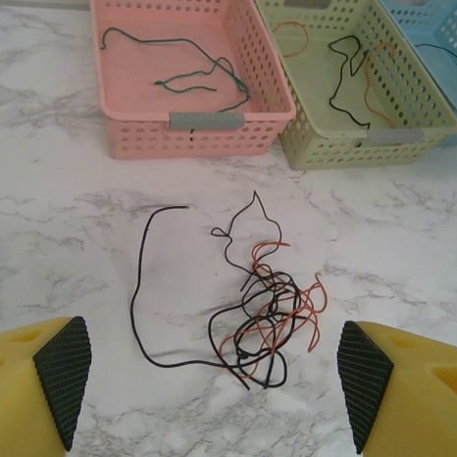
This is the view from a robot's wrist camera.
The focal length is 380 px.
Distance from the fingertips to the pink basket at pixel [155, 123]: 0.33m.
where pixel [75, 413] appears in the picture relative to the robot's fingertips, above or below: Below.
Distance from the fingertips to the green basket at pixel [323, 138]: 0.37m.
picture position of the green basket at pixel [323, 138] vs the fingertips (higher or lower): Higher.
